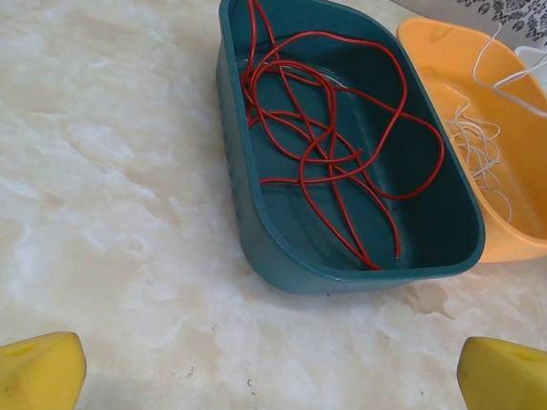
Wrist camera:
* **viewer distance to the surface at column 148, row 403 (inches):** 7.3
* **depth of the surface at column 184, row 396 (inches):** 7.6
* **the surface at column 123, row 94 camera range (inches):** 11.0
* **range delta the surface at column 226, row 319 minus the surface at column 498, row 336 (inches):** -2.7
